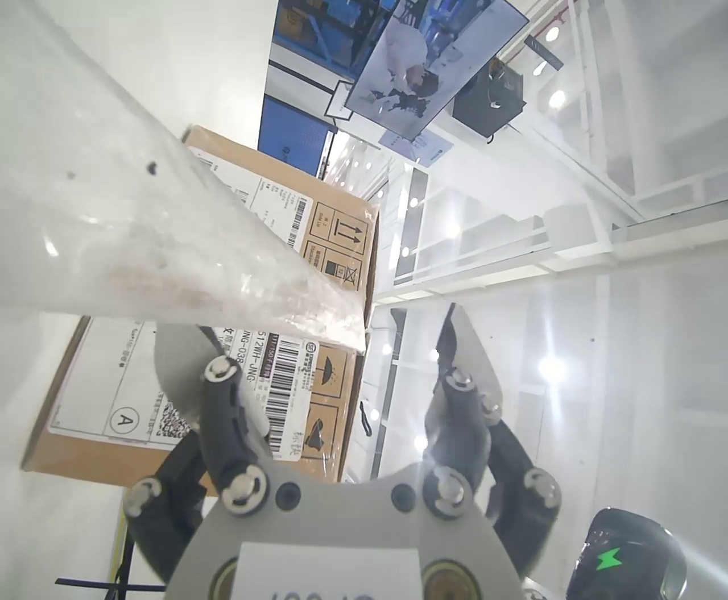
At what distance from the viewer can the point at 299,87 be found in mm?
3086

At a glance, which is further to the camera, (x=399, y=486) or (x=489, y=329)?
(x=489, y=329)

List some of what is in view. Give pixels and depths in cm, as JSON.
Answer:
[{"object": "box", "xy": [319, 255], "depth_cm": 20.7}]

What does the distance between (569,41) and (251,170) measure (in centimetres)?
631.2

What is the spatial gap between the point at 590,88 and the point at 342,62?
383.7 centimetres

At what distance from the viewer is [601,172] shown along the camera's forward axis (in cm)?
370.5

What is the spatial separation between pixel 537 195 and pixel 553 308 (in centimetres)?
215.6

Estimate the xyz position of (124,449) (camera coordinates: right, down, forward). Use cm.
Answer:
(-12.4, 8.0, 14.3)

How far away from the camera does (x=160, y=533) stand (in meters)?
0.063

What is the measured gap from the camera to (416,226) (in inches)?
217.42

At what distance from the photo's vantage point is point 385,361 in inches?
236.48

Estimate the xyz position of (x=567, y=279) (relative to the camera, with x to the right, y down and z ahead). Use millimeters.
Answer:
(4048, -474, 4867)

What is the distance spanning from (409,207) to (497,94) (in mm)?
2552

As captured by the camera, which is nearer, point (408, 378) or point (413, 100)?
point (413, 100)

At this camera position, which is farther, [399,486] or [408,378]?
[408,378]

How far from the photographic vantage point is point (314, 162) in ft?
11.109

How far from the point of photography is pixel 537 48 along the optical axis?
8.392 feet

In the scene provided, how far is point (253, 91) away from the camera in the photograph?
1.164 feet
